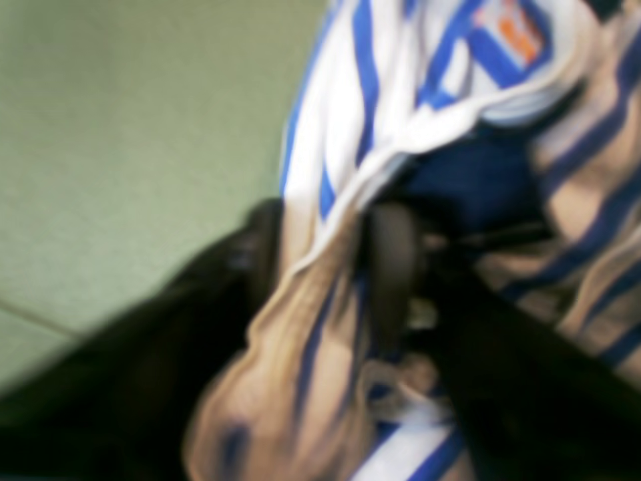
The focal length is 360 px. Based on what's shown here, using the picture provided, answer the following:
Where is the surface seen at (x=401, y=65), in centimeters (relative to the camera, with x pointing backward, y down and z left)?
(-9.4, -4.6, -2.1)

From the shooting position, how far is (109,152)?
11.9cm

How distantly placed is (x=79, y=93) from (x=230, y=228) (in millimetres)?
62

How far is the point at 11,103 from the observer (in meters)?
0.12

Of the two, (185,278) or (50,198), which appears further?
(50,198)

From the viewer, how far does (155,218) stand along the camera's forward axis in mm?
122

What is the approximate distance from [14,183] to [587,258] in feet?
0.58

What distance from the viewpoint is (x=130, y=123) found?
0.12 m

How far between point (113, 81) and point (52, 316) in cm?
8.3

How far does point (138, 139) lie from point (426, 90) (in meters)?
0.09

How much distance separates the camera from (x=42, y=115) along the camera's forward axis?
0.12 m

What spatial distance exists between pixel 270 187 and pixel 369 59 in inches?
1.93

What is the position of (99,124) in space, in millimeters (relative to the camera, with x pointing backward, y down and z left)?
(-117, -37, 70)

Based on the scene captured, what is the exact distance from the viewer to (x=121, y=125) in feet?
0.38

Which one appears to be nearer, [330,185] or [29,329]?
[330,185]

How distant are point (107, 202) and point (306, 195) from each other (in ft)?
0.23

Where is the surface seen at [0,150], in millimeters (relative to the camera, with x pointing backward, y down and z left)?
(-119, -29, 103)

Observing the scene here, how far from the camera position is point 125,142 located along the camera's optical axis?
11.8 centimetres

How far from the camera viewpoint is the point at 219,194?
0.12 metres

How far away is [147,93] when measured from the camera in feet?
0.38

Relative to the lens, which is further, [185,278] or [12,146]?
[12,146]
